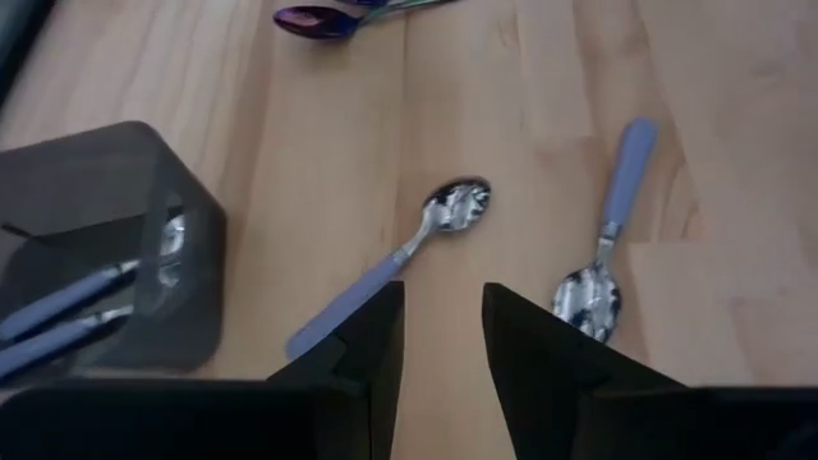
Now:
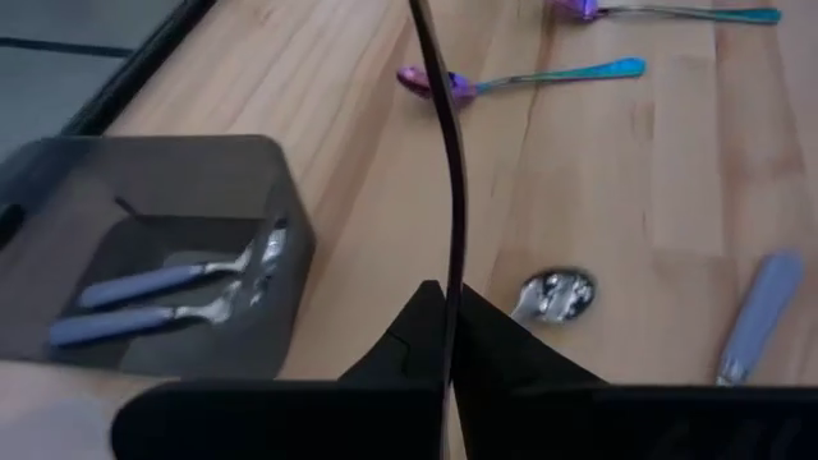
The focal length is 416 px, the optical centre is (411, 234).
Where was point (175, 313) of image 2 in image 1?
[101, 319]
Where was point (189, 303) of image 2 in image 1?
[114, 306]
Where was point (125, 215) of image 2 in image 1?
[22, 240]
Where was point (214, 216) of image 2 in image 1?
[117, 218]
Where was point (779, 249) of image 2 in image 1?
[636, 117]
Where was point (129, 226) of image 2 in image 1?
[30, 251]
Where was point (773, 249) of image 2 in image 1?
[632, 118]
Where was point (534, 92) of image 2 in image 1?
[406, 21]
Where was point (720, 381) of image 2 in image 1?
[601, 241]
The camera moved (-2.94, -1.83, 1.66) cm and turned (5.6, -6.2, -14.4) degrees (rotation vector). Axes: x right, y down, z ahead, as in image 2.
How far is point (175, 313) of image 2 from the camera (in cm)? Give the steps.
Same point in image 1: (101, 319)
Lens distortion: small
With the camera's turn undone = (101, 319) rotated by (-5.6, 6.2, 14.4) degrees = (146, 283)
Disparity in y = 283 - 313 = -30 px
Pixels from centre = 283 - 234 = 49 px
Depth = (focal length * move down - pixels from centre * move ahead) / disparity = (416 * (-1.83) - 49 * 1.66) / (-30) = (-761.28 - 81.34) / (-30) = -842.62 / (-30) = 28.1 cm
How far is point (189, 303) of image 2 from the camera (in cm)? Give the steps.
Same point in image 1: (114, 306)
Lens distortion: small
With the camera's turn undone = (114, 306) rotated by (-5.6, 6.2, 14.4) degrees = (161, 275)
Disparity in x = 161 - 189 = -28 px
Pixels from centre = 161 - 411 = -250 px
Depth = (focal length * move right - pixels from centre * move ahead) / disparity = (416 * (-2.94) - (-250) * 1.66) / (-28) = (-1223.04 - (-415)) / (-28) = -808.04 / (-28) = 28.9 cm
